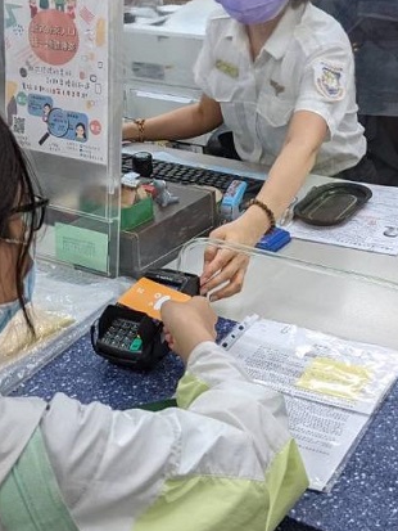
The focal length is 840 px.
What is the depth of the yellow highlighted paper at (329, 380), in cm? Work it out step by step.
Edges: (304, 367), (370, 382)
Physical size ≈ 8.6 cm
Size in pixels = √((370 - 304)² + (382 - 367)²) = 68 px
Distance = focal length · physical size / size in pixels = 840 · 8.6 / 68 = 106.2 cm
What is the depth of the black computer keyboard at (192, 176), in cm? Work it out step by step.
Edges: (121, 162), (260, 190)
Physical size ≈ 29.8 cm
Size in pixels = √((260 - 121)² + (190 - 162)²) = 142 px
Distance = focal length · physical size / size in pixels = 840 · 29.8 / 142 = 176.3 cm
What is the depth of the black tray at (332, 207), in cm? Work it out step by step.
Edges: (295, 204), (366, 204)
Physical size ≈ 13.8 cm
Size in pixels = 366 - 295 = 71 px
Distance = focal length · physical size / size in pixels = 840 · 13.8 / 71 = 163.3 cm
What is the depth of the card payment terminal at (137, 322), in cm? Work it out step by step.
Edges: (167, 269), (117, 366)
Physical size ≈ 14.3 cm
Size in pixels = √((167 - 117)² + (366 - 269)²) = 109 px
Distance = focal length · physical size / size in pixels = 840 · 14.3 / 109 = 110.2 cm
